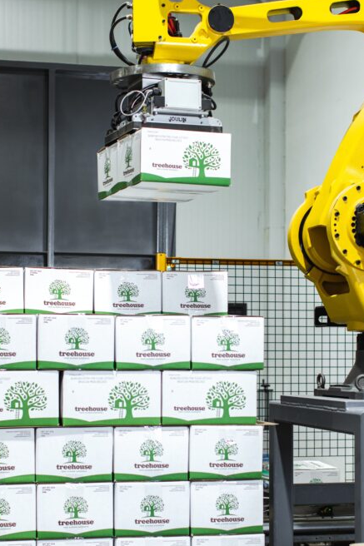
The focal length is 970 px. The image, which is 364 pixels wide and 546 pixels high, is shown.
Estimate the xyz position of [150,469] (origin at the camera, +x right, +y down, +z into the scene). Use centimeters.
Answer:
(-16, 101, 495)

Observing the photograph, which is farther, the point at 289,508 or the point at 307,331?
the point at 307,331

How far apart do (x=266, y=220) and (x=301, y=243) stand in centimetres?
703

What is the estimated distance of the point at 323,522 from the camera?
20.0 feet

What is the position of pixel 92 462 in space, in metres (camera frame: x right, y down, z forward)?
(-0.45, 0.96, 4.89)

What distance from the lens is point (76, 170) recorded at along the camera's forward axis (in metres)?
7.53

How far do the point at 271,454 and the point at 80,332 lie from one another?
1576mm

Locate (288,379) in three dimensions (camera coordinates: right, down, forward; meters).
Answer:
(1.21, 1.22, 11.00)

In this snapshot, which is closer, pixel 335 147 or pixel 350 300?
pixel 350 300

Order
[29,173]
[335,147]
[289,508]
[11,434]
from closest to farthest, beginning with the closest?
1. [11,434]
2. [289,508]
3. [29,173]
4. [335,147]

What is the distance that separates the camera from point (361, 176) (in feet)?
17.1

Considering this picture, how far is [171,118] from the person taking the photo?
4.63m

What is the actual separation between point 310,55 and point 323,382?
22.8 ft

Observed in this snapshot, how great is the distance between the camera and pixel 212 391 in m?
5.06

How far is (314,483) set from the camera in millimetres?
6135

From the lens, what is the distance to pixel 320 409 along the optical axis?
5115mm

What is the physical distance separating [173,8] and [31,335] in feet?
5.91

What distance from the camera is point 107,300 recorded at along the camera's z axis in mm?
5161

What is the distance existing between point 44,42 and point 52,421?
7.88 meters

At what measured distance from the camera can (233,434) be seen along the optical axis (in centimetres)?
507

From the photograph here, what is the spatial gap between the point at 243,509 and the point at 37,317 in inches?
57.9

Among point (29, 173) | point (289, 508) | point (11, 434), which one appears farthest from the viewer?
point (29, 173)

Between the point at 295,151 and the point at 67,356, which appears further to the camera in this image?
the point at 295,151
